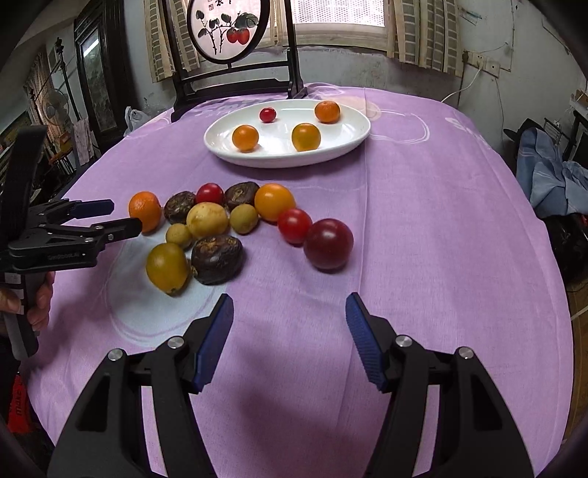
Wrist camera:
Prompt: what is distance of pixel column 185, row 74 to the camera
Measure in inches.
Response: Somewhere near 18.8 inches.

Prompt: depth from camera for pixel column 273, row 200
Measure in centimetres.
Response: Around 20.1 centimetres.

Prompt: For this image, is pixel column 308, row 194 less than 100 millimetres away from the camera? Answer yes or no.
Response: No

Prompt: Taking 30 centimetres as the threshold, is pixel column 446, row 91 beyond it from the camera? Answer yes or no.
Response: Yes

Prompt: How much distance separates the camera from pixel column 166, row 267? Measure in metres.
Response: Somewhere near 0.157 metres.

